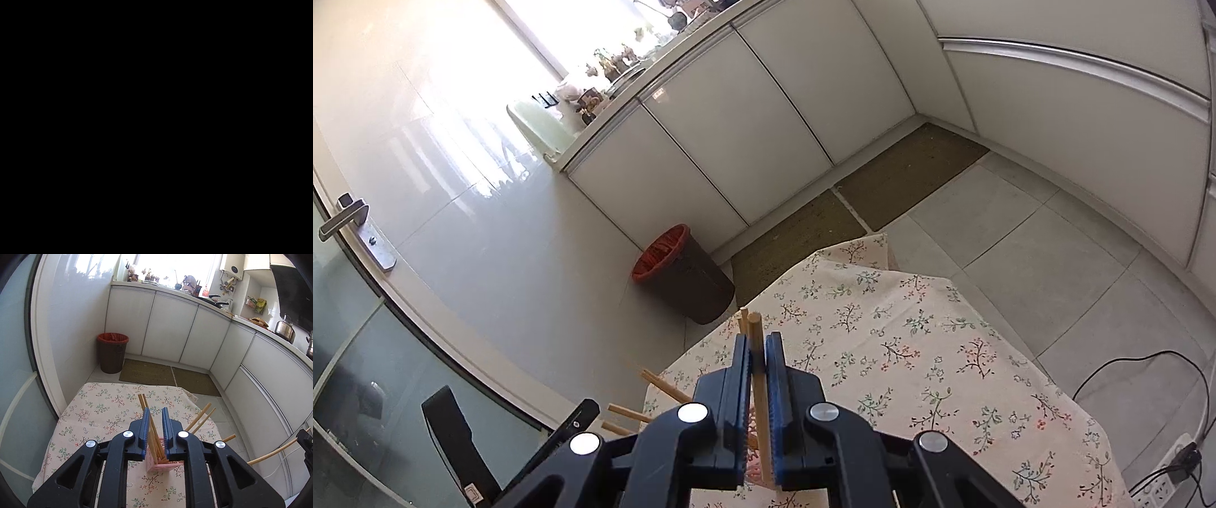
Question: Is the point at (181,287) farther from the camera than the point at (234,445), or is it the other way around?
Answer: The point at (181,287)

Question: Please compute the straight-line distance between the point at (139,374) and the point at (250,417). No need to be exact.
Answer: 100 centimeters

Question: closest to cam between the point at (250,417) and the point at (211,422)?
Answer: The point at (211,422)

